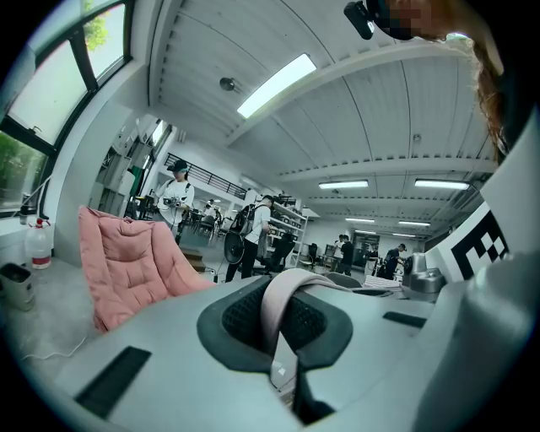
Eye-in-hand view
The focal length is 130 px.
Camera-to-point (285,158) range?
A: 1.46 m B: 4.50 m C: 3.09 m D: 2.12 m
C
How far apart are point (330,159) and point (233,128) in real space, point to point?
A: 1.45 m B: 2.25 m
B
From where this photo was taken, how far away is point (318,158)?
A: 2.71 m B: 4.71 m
A
